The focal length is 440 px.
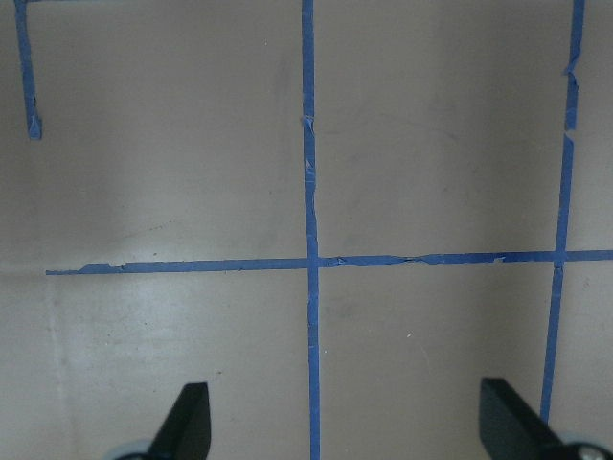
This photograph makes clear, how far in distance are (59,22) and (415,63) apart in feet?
1.01

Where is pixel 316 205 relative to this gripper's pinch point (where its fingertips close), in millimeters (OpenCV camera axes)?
(-7, -80, 250)

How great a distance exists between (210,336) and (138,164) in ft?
0.58

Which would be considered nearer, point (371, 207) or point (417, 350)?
point (371, 207)

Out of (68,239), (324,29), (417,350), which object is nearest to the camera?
(324,29)

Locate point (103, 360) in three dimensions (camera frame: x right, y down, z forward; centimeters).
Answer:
(-20.3, 13.1, 43.2)

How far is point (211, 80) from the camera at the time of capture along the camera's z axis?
386mm

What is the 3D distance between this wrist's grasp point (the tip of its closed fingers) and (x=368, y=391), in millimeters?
309

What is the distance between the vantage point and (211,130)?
394 mm

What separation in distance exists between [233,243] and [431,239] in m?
0.19

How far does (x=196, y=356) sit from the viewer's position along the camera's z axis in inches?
17.09

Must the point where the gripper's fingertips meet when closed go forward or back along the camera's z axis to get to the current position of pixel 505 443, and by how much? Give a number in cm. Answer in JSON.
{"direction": "back", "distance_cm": 3.2}

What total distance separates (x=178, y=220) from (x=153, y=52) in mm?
148

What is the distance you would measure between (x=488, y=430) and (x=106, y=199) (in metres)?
0.37

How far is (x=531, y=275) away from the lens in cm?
42.8

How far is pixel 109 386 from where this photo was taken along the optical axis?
437 millimetres

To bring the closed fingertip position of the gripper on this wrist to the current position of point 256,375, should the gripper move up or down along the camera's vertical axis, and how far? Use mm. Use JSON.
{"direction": "down", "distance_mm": 87}

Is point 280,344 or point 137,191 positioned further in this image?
point 280,344

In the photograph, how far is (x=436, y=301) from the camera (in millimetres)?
430

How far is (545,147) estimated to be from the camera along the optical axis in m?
0.41

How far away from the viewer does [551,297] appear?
0.43 meters

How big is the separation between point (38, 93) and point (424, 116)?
0.34m

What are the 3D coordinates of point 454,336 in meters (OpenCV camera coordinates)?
(0.141, 0.109, 0.438)

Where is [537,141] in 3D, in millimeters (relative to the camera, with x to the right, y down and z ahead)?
(206, -78, 405)

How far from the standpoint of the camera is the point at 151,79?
385 mm

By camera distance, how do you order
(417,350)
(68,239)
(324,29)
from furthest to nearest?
(417,350)
(68,239)
(324,29)
